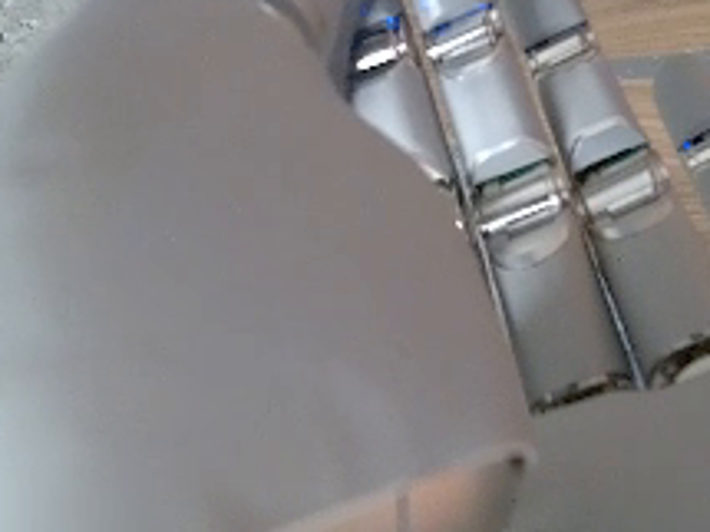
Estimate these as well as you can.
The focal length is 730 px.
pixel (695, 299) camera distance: 10.3 cm
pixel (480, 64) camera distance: 12.7 cm
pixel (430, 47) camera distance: 13.0 cm
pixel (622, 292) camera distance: 10.8 cm
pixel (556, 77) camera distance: 13.0 cm
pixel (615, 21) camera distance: 43.5 cm
